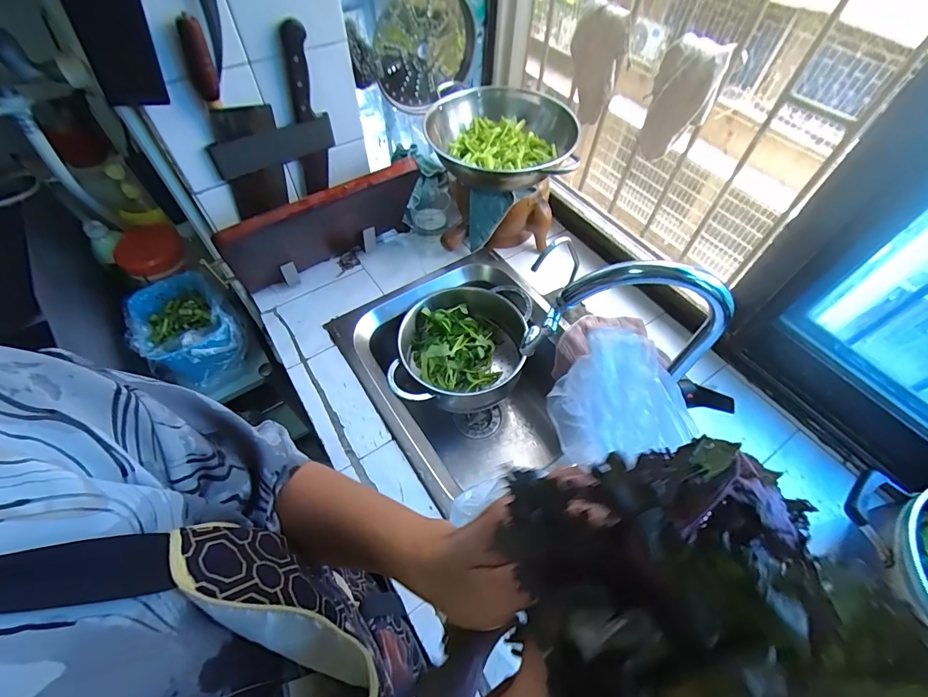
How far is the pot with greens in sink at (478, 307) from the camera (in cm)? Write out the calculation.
Opposite edges: (392, 361), (525, 360)
Physical size ≈ 27.6 cm
Apparent size = √((525 - 392)² + (361 - 360)²) = 133 px
Focal length ≈ 400 px
Depth = focal length · physical size / apparent size = 400 · 27.6 / 133 = 83.0 cm
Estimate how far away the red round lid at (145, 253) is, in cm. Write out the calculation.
Opposite edges: (113, 252), (185, 252)
Physical size ≈ 15.6 cm
Apparent size = 185 - 113 = 72 px
Depth = focal length · physical size / apparent size = 400 · 15.6 / 72 = 86.7 cm
